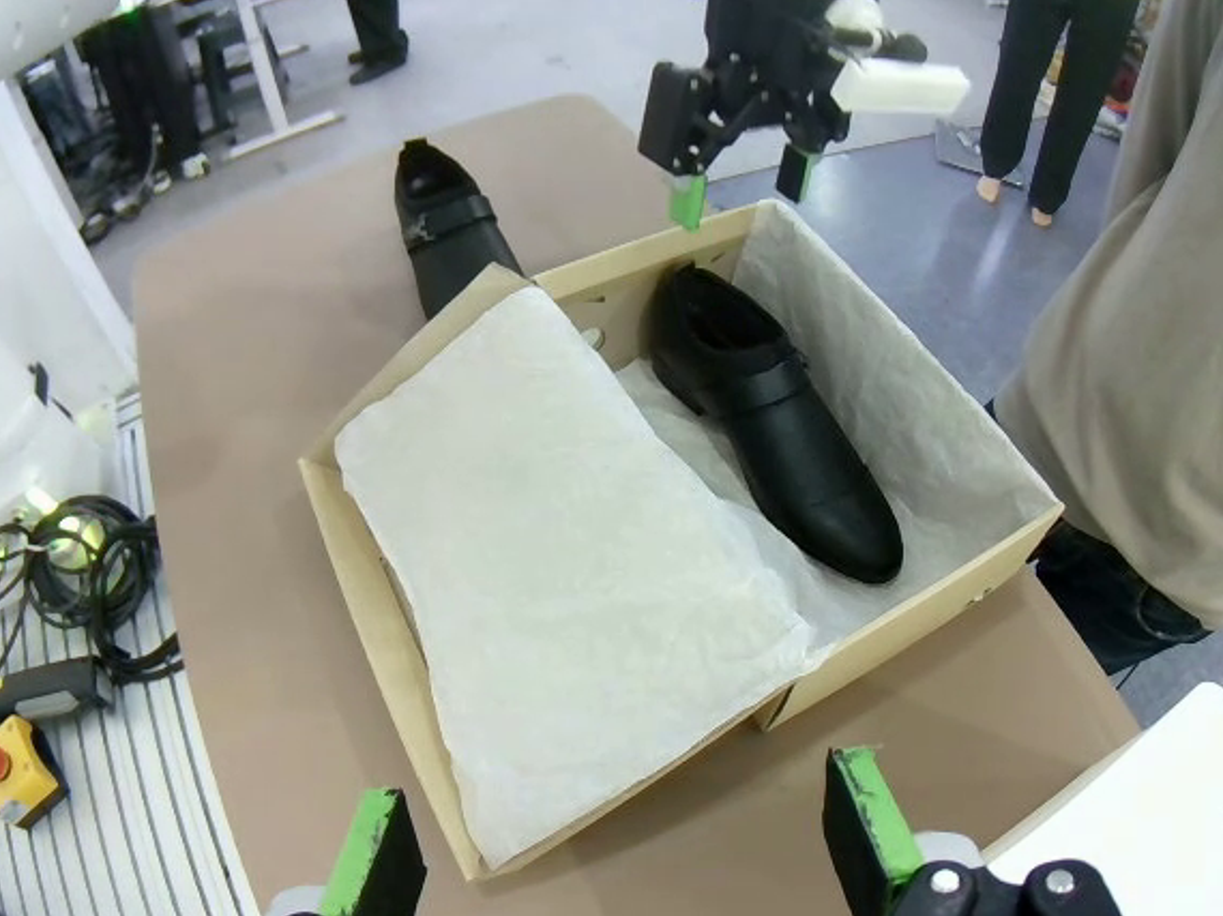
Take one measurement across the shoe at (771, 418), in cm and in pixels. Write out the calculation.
Real size ≈ 27.6 cm
Edges: (664, 282), (895, 576)
Size in the image = sqrt((895 - 664)^2 + (576 - 282)^2) = 374 px
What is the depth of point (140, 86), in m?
2.19
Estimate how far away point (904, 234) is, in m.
2.17
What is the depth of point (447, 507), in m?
0.52
